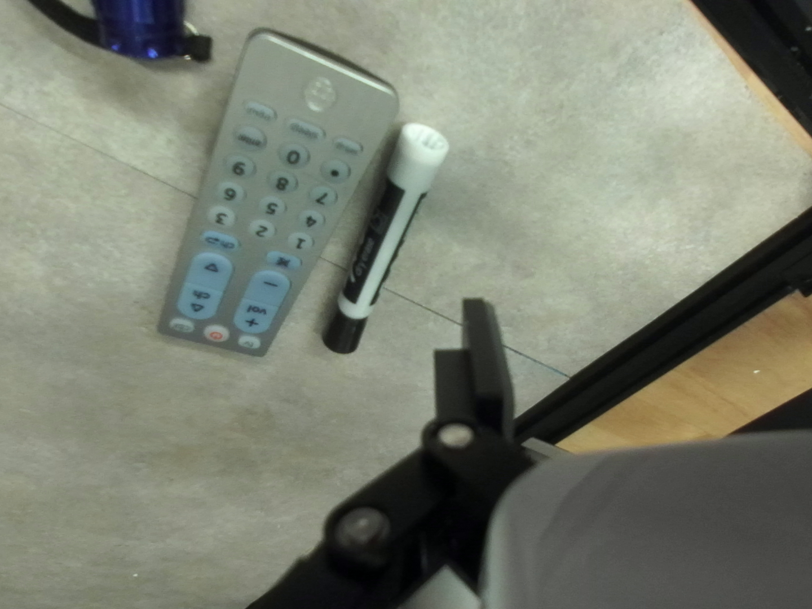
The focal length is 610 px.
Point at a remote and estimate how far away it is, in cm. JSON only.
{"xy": [278, 192], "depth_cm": 21.3}
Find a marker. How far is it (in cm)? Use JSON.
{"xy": [380, 242], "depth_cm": 24.5}
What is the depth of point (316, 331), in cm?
30.5
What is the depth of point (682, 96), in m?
0.228
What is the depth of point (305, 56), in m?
0.177
